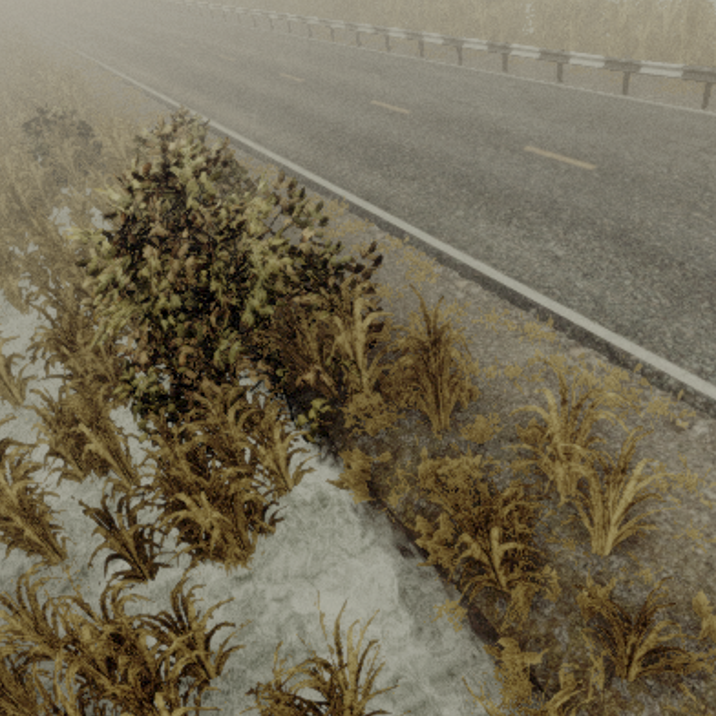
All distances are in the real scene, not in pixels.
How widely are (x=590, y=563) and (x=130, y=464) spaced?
562 centimetres

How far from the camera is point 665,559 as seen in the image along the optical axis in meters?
5.80

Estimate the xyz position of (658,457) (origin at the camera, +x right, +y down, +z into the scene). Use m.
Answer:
(3.31, 1.08, 6.64)

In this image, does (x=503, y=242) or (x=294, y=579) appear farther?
(x=503, y=242)

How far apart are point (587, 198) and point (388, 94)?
854cm

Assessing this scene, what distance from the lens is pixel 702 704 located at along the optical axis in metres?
4.92

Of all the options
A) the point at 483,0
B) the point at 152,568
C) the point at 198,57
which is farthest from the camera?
the point at 198,57

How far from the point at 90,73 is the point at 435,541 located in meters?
30.0

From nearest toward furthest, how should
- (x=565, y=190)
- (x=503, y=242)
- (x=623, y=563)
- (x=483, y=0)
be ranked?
(x=623, y=563)
(x=503, y=242)
(x=565, y=190)
(x=483, y=0)

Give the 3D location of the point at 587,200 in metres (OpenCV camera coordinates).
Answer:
(4.09, -2.85, 10.44)

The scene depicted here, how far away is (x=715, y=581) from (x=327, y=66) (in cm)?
1962

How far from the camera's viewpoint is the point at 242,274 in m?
7.06

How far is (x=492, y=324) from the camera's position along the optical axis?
876 centimetres

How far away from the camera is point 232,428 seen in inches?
251

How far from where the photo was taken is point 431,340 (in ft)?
21.4

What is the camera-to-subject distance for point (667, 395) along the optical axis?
23.6 ft

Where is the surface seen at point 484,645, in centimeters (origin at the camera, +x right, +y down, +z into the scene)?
(116, 263, 558)

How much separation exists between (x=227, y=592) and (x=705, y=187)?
390 inches

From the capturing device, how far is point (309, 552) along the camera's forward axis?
693 cm

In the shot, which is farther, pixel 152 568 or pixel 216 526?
pixel 152 568

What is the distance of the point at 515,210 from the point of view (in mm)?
10623

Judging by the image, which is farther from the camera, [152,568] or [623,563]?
[152,568]
